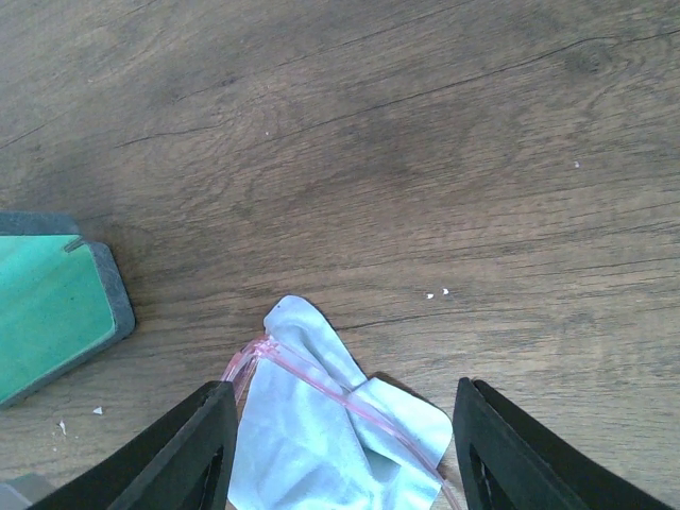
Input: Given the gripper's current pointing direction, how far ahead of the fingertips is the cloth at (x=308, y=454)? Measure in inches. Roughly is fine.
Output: Approximately 3 in.
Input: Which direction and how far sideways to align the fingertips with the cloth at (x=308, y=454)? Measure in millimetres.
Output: 19 mm left, more or less.
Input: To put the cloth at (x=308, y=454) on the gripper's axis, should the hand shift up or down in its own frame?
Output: It's down.
